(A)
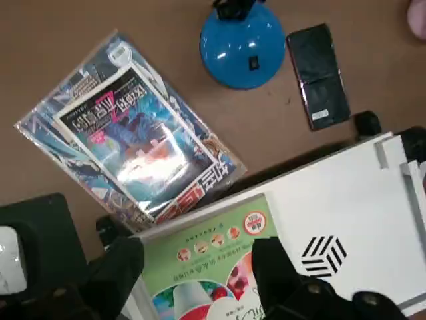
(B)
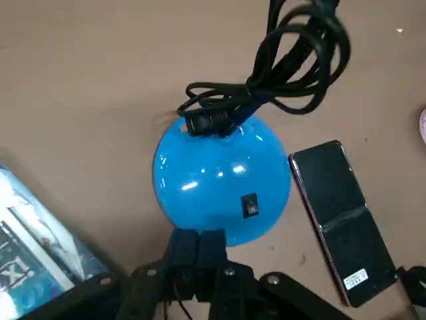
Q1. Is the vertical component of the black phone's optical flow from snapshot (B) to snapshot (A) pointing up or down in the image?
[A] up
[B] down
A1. [A]

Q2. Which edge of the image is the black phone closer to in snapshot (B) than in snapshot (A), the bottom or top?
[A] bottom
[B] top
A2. [A]

